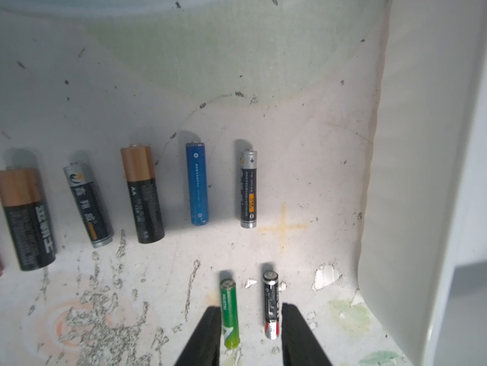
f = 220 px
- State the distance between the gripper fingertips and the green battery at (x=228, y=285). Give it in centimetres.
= 4.5
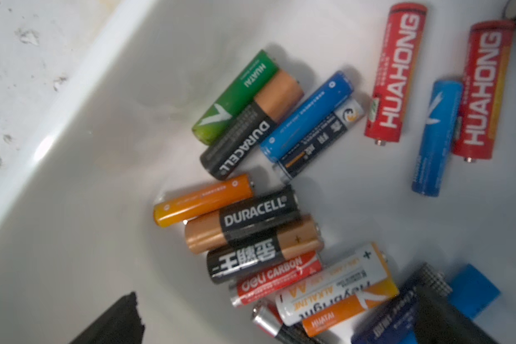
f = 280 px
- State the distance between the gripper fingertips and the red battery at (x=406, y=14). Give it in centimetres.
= 11.0
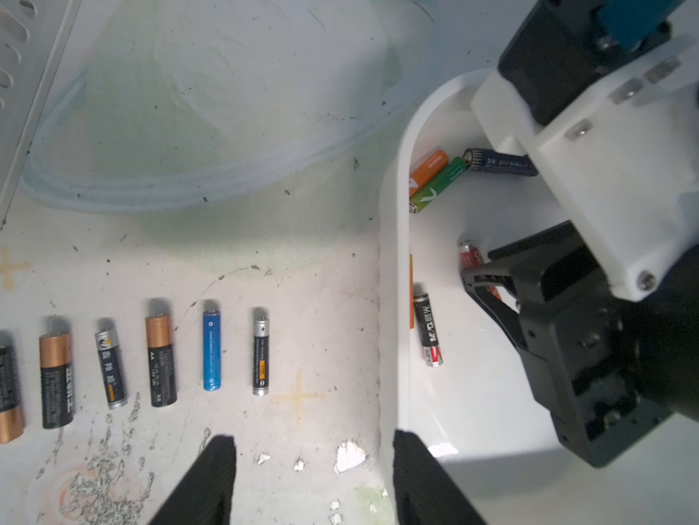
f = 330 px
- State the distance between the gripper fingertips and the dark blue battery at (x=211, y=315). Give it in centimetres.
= 11.5
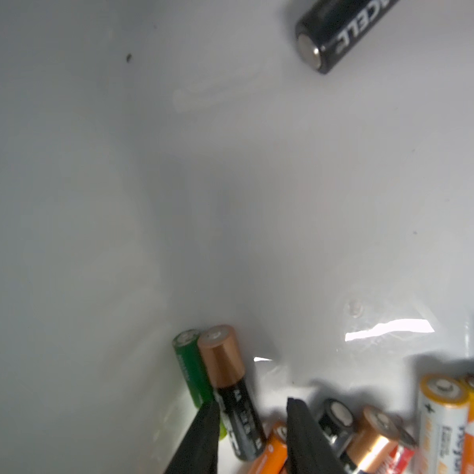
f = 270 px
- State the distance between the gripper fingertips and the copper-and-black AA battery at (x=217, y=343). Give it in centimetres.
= 2.3
